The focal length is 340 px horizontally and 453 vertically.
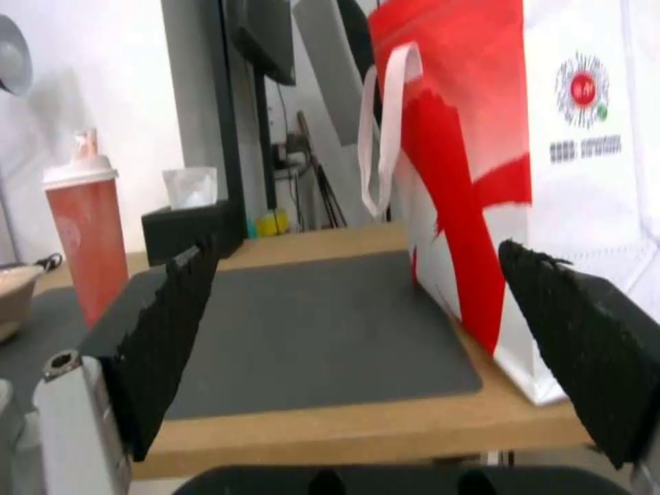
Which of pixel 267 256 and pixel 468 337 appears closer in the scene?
pixel 468 337

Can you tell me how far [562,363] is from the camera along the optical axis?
3.69 inches

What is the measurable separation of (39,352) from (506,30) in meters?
0.630

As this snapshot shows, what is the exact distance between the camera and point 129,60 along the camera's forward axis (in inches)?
35.89

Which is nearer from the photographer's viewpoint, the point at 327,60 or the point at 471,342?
the point at 471,342

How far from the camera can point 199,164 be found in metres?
1.032

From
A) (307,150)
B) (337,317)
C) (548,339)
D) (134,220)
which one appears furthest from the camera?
(307,150)

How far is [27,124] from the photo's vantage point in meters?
0.955

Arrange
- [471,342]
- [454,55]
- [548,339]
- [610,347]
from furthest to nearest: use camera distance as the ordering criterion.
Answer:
[471,342], [454,55], [548,339], [610,347]

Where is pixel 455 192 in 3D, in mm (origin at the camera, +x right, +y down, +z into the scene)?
(117, -38, 310)

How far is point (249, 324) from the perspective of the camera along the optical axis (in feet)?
1.587

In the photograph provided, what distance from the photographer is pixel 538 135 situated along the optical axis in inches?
10.31

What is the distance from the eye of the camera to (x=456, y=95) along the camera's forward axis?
0.292 m

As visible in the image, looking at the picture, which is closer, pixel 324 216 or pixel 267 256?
pixel 267 256

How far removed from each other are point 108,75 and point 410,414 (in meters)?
1.038

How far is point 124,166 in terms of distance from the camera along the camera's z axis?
0.951 metres

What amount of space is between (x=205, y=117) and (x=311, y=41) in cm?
110.4

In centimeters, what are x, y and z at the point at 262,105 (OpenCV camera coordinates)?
(-30.4, -48.3, 151.0)

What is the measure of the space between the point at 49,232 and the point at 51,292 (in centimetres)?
39.7

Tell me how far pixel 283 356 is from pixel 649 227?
36.4 cm

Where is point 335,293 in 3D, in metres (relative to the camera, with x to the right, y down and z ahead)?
(0.008, 0.056, 0.551)

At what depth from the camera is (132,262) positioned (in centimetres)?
85.0

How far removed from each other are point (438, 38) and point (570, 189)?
145mm
